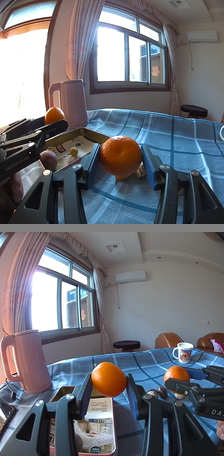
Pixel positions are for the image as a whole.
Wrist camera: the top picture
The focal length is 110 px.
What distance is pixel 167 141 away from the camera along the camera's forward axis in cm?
32.5

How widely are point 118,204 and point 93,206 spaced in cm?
4.6

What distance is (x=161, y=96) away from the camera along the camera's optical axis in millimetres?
1983

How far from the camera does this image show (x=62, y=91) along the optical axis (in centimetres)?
45.0

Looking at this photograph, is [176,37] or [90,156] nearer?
[90,156]

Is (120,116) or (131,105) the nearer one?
(120,116)

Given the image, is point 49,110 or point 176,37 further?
point 176,37

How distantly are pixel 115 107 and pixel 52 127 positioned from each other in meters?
1.352

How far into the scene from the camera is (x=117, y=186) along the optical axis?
0.572 feet

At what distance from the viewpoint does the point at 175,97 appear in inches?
81.10

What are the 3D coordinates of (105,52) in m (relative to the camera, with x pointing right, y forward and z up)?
(-0.104, 1.321, 0.838)

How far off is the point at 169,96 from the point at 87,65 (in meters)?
1.902

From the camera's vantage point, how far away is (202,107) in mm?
1696

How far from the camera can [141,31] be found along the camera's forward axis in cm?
157.5

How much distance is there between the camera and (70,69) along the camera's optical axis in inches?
39.56

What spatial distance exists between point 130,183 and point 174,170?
0.158 m

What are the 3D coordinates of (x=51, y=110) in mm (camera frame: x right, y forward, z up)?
(-93, 145, 3)
